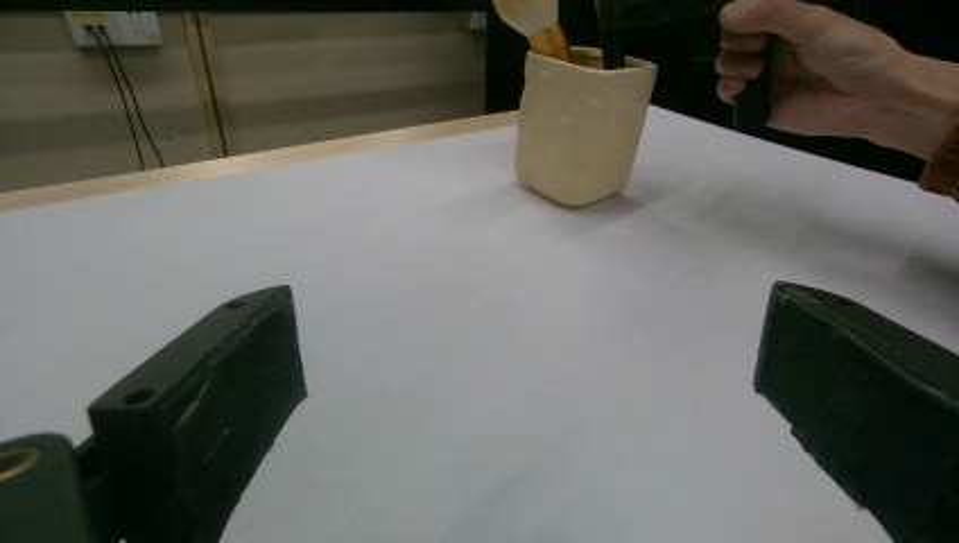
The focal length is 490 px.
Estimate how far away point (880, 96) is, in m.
0.310
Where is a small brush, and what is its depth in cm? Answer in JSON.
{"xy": [534, 28], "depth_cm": 35.2}
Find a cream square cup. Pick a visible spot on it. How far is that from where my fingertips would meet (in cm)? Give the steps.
Where the fingertips would meet: at (521, 304), depth ≈ 11.4 cm
Cream square cup: at (584, 102), depth ≈ 34.9 cm
Forward = object depth - fingertip depth = 34.9 - 11.4 = 23.5 cm
Right of the fingertips ≈ 6.5 cm
Down from the fingertips ≈ -12.8 cm
Distance = √(forward² + right² + down²) = √(23.5² + 6.5² + (-12.8)²) = 27.5 cm
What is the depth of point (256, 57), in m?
1.342
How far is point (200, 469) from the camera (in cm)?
6.0
